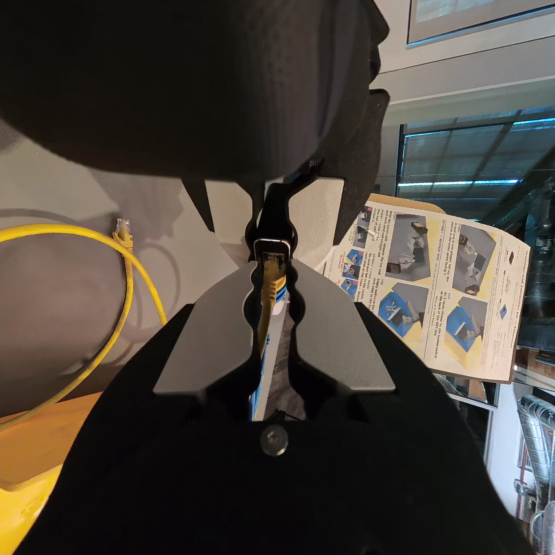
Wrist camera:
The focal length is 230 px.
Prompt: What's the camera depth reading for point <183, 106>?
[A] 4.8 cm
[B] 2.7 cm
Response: B

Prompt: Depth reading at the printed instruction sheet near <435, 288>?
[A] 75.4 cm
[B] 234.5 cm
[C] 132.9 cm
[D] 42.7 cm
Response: D

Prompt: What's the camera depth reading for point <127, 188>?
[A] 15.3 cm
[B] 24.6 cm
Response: B

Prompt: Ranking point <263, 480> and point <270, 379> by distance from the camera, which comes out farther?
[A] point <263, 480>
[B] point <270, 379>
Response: B

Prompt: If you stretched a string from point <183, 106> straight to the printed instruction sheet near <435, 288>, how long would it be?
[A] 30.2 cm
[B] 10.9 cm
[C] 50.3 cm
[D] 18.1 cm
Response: C

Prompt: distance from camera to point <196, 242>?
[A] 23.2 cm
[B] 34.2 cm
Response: B

